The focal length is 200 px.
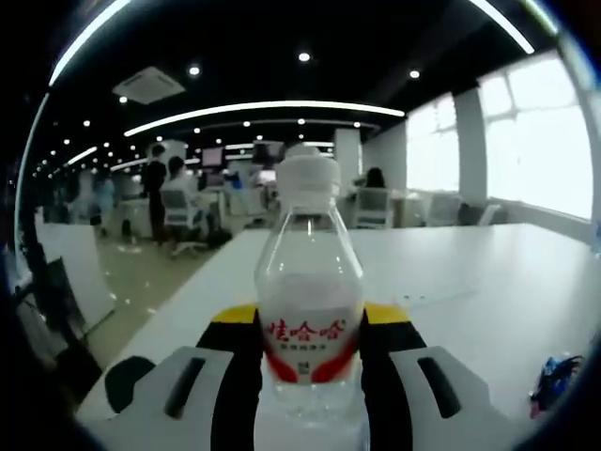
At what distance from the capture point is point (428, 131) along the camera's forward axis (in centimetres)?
306.6

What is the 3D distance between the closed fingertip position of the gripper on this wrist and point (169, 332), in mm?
267

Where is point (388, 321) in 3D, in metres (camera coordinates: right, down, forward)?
(0.037, 0.048, 0.079)

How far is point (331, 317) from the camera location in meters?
0.07

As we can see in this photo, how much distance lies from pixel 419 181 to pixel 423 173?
227 millimetres

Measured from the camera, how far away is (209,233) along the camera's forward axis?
2771 millimetres

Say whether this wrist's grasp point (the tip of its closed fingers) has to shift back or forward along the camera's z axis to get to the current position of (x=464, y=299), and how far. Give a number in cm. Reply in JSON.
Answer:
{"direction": "forward", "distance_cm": 17.0}

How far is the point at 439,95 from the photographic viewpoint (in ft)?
8.18

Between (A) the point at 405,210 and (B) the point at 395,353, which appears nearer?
(B) the point at 395,353

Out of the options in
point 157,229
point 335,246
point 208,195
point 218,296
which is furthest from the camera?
point 208,195

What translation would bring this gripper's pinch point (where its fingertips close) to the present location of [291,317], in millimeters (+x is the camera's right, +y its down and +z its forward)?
(-4, -11, -50)

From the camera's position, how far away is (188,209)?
7.196 ft

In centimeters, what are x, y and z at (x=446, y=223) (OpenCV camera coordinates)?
(168.4, 3.5, 201.5)

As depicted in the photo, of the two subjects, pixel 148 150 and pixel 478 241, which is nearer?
pixel 478 241

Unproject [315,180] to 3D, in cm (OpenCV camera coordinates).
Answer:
(0.3, -1.7, 8.5)

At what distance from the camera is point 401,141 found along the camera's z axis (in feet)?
13.37

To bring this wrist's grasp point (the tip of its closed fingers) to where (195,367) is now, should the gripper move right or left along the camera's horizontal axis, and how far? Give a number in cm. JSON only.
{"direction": "left", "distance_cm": 3.8}

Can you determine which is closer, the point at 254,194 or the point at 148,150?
the point at 254,194

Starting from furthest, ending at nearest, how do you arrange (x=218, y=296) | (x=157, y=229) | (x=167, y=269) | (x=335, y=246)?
1. (x=157, y=229)
2. (x=167, y=269)
3. (x=218, y=296)
4. (x=335, y=246)

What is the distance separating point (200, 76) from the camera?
2197mm

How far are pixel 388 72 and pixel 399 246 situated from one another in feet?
10.81

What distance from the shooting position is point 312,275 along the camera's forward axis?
7.7cm

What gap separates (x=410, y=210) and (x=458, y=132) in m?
1.56

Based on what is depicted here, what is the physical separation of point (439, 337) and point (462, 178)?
3.11 m

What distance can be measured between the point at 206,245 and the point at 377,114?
478.0 cm

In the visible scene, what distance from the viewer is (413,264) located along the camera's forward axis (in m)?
0.50

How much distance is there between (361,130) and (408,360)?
20.017 feet
